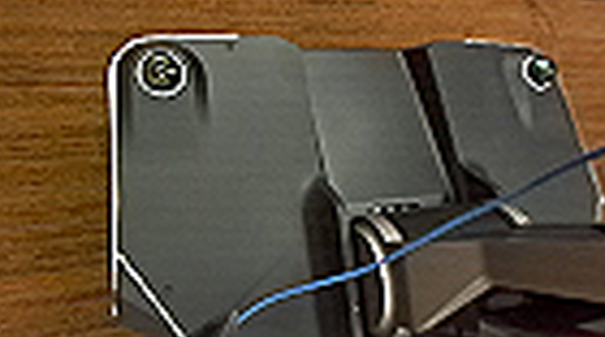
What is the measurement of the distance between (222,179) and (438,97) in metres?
0.33

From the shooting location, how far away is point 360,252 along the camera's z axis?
1.225 feet

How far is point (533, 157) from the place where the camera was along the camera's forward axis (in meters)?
0.57

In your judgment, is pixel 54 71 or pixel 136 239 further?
pixel 54 71

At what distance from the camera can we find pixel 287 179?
441 millimetres

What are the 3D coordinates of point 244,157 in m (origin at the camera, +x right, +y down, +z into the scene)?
(-0.066, -0.012, 0.438)

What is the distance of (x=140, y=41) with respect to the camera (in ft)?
1.41

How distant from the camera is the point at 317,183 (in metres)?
0.45

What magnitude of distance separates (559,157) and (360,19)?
1.571 ft

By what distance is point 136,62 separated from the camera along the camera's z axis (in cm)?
42.7

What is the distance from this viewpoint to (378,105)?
55.4 cm

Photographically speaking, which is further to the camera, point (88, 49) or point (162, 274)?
point (88, 49)

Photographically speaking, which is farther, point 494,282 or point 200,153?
point 200,153

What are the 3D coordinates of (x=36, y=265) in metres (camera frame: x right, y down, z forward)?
(-0.423, 0.155, 0.615)

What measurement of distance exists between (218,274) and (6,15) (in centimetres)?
61.5

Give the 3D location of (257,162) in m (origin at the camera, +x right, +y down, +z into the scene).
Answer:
(-0.051, -0.007, 0.439)

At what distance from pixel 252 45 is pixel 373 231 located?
27.0 centimetres

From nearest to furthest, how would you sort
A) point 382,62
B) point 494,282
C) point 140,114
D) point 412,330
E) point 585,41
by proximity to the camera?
1. point 494,282
2. point 412,330
3. point 140,114
4. point 382,62
5. point 585,41

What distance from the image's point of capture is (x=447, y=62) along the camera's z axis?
0.57 m

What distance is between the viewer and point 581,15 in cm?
103.3

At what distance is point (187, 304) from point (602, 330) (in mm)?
326

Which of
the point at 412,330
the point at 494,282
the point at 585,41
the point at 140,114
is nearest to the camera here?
the point at 494,282

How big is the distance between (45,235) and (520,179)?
728 millimetres
